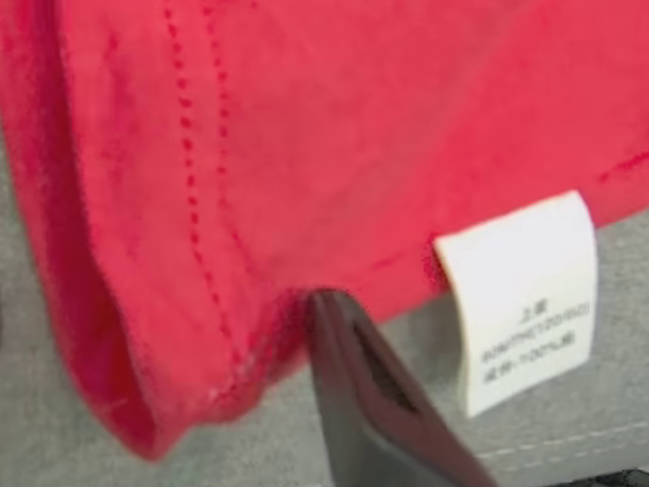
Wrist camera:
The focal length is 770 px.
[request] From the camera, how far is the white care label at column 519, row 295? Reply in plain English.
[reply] I'd estimate 13.8 centimetres.
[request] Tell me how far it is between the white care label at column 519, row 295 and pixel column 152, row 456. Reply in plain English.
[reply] Around 6.7 centimetres.
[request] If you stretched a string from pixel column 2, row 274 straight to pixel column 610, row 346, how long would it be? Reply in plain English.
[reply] Best guess: 12.1 centimetres.
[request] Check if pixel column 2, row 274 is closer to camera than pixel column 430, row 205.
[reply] Yes.
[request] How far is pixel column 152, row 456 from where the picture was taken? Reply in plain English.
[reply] I'd estimate 10.8 centimetres.
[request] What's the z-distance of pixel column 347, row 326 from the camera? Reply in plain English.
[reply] I'd estimate 9.9 centimetres.
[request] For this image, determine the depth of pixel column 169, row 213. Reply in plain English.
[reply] Its depth is about 10.0 centimetres.
